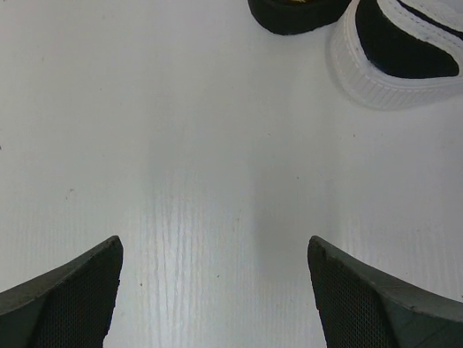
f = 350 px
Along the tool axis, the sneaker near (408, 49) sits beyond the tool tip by 91 millimeters.
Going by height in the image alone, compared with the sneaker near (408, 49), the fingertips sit lower.
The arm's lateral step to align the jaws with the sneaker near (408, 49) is 102 millimeters right.
